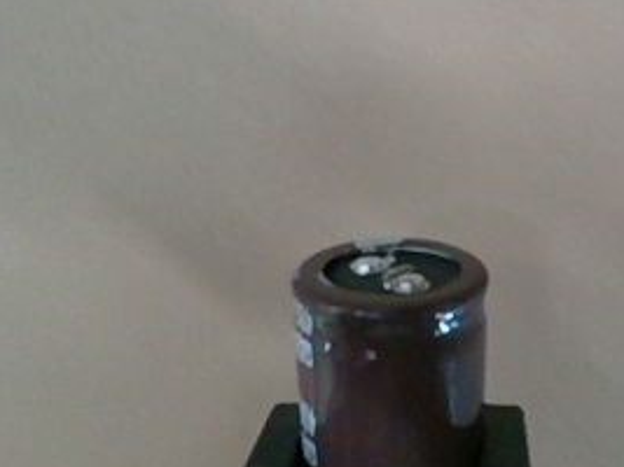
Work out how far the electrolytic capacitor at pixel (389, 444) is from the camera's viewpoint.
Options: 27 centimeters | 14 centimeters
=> 14 centimeters
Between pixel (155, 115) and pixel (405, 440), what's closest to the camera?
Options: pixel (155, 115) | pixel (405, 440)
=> pixel (405, 440)
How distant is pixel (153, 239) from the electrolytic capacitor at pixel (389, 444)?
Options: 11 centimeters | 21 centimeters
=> 11 centimeters
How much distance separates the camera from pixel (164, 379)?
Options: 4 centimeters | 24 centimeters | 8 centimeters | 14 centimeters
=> 24 centimeters
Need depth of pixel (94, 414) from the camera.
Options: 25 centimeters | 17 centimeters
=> 25 centimeters
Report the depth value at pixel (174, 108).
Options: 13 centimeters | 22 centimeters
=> 22 centimeters
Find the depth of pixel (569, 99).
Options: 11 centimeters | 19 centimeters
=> 19 centimeters
